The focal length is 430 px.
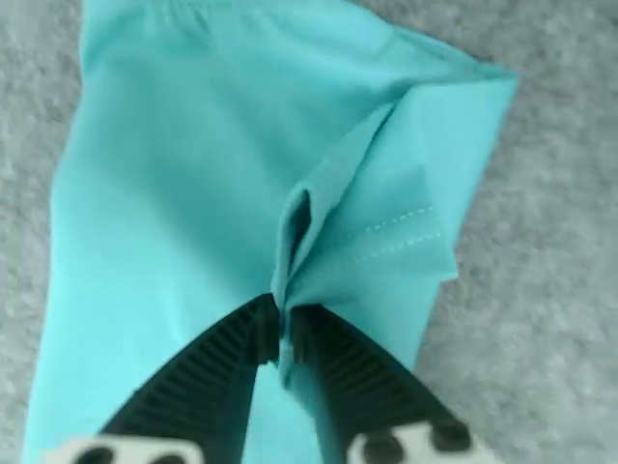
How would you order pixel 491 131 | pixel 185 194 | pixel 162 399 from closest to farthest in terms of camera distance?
pixel 162 399
pixel 491 131
pixel 185 194

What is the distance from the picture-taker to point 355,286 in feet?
0.444

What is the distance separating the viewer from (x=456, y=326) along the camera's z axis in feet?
0.520

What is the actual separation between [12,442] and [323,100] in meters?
0.209

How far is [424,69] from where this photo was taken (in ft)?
0.427

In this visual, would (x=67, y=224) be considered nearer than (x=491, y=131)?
No

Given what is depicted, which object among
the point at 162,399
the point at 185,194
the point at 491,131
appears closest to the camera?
the point at 162,399

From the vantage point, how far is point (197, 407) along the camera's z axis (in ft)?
0.287

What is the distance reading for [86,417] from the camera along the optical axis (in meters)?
0.190

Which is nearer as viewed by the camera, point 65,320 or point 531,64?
point 531,64

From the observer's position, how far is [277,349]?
0.123 m

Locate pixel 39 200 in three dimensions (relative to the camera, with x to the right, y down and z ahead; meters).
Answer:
(-0.105, -0.013, 0.171)

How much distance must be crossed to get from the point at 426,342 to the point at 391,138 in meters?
0.078

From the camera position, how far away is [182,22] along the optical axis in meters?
0.148

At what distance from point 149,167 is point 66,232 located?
1.87 inches

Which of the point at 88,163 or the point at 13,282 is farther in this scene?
the point at 13,282

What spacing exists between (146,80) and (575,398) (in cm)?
19.0

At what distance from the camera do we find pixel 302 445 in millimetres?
161

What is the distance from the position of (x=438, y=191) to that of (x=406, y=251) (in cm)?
2.1

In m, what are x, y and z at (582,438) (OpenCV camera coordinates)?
(0.102, 0.076, 0.161)

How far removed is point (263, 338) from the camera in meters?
0.118

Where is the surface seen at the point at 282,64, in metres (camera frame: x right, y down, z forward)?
(-0.008, -0.053, 0.139)

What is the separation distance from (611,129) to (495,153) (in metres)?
0.035
